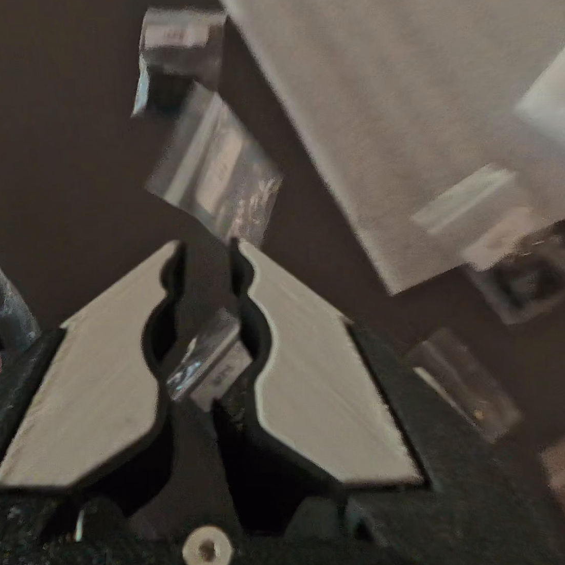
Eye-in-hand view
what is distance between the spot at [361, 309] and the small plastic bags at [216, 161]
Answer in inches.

About 3.5 inches apart.

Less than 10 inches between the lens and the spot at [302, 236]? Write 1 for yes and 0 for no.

1

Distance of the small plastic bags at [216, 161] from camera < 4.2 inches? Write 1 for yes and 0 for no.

0

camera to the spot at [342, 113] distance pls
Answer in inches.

Estimated at 7.5 inches.

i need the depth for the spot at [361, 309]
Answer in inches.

Around 6.9 inches.

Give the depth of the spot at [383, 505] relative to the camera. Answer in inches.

About 2.5 inches.

